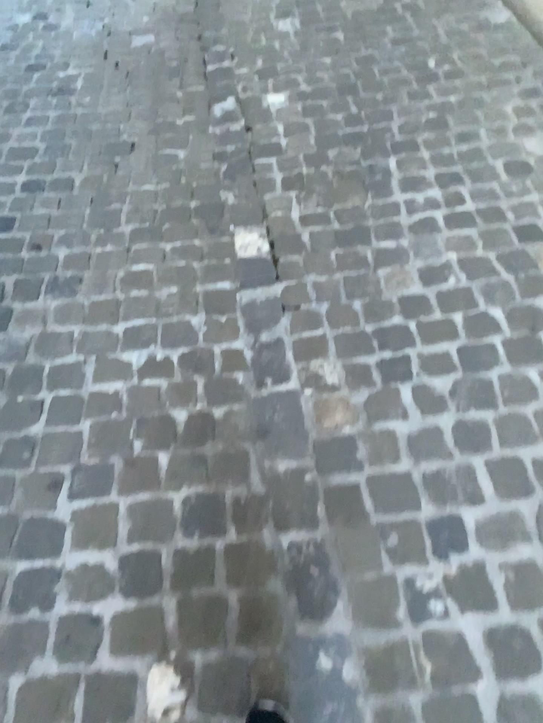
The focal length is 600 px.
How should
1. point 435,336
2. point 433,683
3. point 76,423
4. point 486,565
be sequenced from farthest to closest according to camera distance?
point 435,336 → point 76,423 → point 486,565 → point 433,683

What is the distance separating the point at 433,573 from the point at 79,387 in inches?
36.3

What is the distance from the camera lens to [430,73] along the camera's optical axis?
239 centimetres

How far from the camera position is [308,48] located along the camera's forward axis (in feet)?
8.65

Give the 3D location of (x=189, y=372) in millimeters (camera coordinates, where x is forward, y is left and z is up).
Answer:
(1505, 204, -47)

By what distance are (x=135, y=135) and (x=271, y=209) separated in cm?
72

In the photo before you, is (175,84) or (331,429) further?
(175,84)

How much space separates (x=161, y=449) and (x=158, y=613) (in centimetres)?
36

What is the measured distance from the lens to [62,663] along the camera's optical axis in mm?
1078

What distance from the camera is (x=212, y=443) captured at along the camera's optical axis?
1.37 metres

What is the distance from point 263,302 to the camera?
5.44 ft

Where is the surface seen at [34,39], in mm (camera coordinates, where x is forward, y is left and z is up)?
(2846, 1130, 1507)

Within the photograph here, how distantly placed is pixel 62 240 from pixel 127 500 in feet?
3.15

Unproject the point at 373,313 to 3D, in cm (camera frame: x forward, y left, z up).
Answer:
(159, -28, 11)

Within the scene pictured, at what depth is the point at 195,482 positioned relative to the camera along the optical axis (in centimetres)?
130

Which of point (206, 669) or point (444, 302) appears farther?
point (444, 302)

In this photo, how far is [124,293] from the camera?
1.70 meters

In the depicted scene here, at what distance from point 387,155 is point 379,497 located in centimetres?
129

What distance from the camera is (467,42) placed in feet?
8.22

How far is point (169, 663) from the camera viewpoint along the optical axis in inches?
42.0

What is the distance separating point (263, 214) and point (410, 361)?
0.74 m

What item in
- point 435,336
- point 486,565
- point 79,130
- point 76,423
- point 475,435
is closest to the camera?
point 486,565

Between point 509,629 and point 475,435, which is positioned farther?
point 475,435
